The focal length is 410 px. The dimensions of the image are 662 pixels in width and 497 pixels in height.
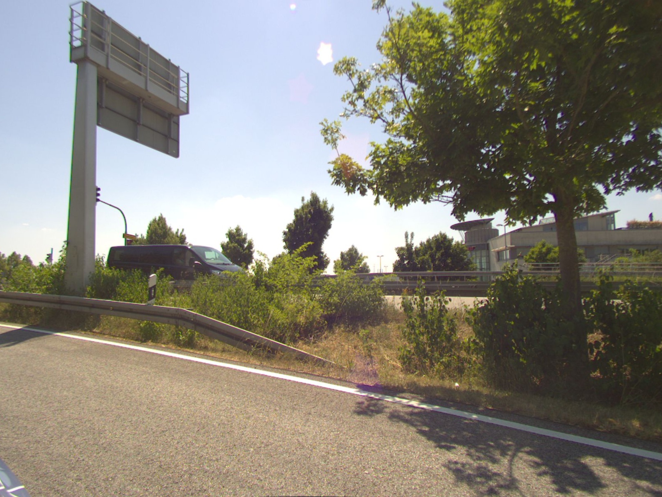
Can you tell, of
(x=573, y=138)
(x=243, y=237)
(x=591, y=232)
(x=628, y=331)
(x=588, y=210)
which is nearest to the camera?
(x=628, y=331)

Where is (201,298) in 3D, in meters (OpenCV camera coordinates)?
(-2.85, 1.07, 8.94)

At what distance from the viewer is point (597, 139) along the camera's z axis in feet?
17.0

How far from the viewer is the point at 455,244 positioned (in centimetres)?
4612

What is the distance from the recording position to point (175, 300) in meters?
9.35

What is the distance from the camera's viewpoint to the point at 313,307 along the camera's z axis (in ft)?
25.6

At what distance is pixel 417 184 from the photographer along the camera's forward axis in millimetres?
5306

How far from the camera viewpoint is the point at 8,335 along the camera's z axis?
7.78 m

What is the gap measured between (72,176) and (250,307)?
23.0 ft

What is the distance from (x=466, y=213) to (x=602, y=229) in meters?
84.0

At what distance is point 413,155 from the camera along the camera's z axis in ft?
16.1

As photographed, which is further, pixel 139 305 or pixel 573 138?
pixel 139 305

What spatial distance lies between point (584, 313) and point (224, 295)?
6560 mm

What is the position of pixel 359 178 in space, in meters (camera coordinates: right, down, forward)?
(0.39, -0.95, 5.77)

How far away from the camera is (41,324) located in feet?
30.6

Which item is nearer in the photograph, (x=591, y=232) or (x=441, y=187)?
(x=441, y=187)

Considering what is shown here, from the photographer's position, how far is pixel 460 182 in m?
5.90

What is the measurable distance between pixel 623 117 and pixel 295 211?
33321 millimetres

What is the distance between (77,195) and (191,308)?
5.19 m

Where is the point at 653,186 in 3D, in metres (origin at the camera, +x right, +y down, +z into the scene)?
(4.01, -0.76, 5.37)

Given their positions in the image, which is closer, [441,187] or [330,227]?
[441,187]

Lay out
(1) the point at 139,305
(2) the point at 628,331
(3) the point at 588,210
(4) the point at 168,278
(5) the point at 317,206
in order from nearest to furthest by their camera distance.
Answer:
(2) the point at 628,331 < (3) the point at 588,210 < (1) the point at 139,305 < (4) the point at 168,278 < (5) the point at 317,206

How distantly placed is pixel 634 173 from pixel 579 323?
1959 millimetres
